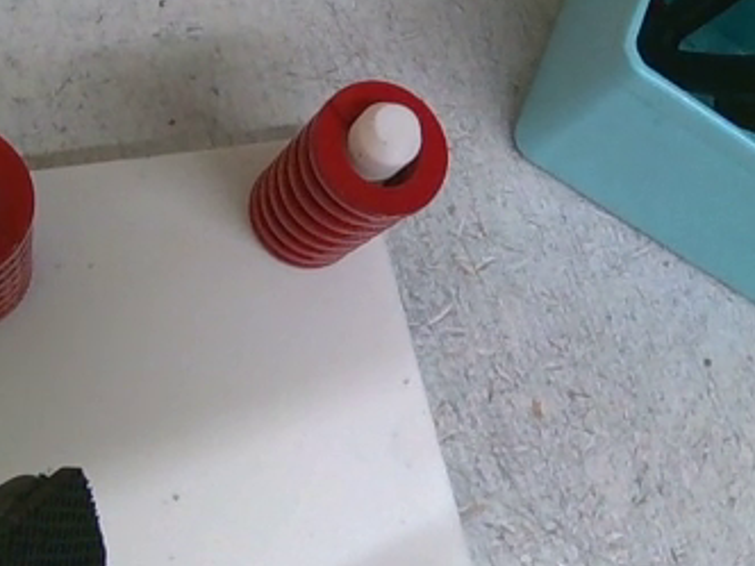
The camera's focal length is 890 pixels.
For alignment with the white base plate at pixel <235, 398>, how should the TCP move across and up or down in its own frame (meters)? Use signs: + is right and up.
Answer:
[-0.056, -0.057]
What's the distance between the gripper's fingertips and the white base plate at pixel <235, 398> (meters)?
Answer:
0.126
